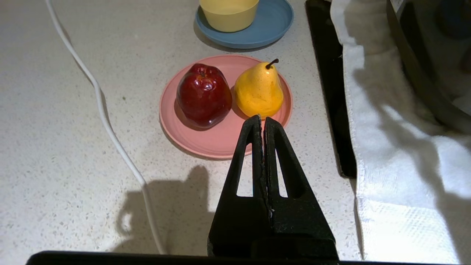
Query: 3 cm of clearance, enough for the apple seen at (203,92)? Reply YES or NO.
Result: NO
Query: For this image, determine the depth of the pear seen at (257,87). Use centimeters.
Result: Roughly 31.8 cm
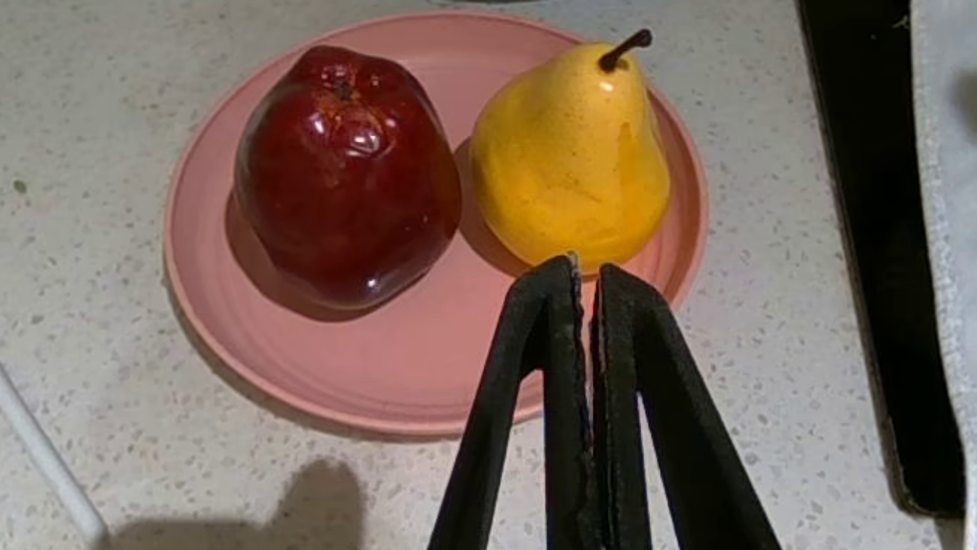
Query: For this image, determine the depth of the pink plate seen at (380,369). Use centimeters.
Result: Roughly 35.2 cm
